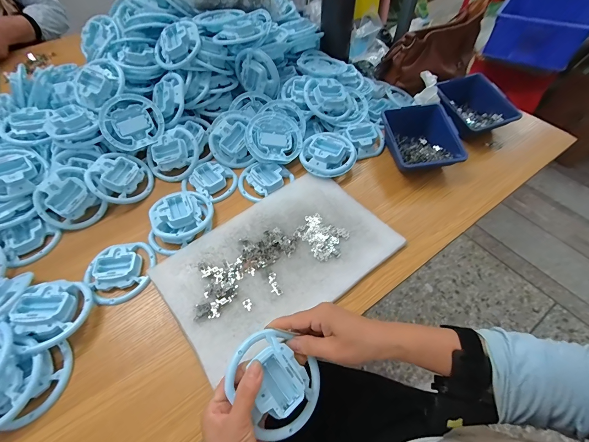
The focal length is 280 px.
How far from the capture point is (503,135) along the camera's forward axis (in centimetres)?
55.9

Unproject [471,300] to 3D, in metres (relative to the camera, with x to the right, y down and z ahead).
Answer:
(0.683, 0.306, 1.086)

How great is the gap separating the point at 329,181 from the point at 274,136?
0.134m

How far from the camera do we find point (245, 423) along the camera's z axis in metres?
0.259

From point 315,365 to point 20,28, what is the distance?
3.943 feet

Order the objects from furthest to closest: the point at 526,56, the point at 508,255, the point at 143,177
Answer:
the point at 508,255, the point at 526,56, the point at 143,177

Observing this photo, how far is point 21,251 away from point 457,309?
4.131ft

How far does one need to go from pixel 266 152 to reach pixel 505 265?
1.153 meters

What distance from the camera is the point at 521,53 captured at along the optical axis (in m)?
1.010

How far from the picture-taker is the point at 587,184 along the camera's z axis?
4.335 ft

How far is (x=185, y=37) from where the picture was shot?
1.727 feet

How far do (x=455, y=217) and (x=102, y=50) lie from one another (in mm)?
725

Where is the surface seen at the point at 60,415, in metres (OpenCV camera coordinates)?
(-0.275, 0.228, 0.331)

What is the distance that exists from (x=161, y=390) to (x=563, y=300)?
54.52 inches

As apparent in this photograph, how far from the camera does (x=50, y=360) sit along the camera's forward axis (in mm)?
358

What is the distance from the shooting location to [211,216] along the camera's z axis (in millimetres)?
481

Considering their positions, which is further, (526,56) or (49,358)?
(526,56)

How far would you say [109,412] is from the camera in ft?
1.083

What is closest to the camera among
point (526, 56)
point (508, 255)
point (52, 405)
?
point (52, 405)

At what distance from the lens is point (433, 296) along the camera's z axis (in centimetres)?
110.6

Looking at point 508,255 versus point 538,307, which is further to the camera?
point 508,255

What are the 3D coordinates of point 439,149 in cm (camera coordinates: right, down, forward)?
(27.7, -13.6, 53.6)
